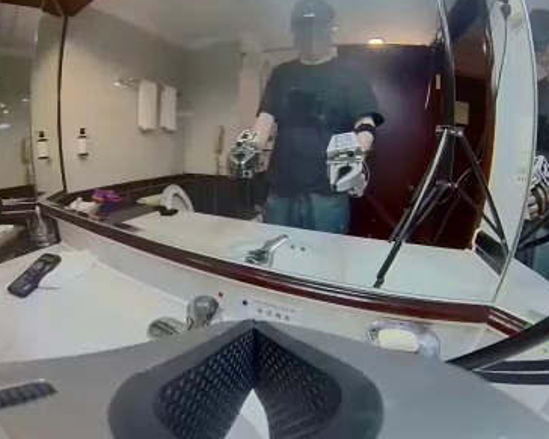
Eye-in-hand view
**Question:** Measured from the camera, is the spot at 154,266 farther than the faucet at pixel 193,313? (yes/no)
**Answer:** yes

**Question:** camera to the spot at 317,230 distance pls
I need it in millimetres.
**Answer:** The spot at 317,230 sits 1040 mm from the camera.

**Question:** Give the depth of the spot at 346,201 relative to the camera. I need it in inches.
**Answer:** In this image, the depth of the spot at 346,201 is roughly 40.6 in.

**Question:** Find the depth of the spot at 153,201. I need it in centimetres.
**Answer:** From the lens, the spot at 153,201 is about 156.7 cm away.

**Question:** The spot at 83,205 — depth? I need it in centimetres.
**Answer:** The distance from the camera to the spot at 83,205 is 96.4 cm.

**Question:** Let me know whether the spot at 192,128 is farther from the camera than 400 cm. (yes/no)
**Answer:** no

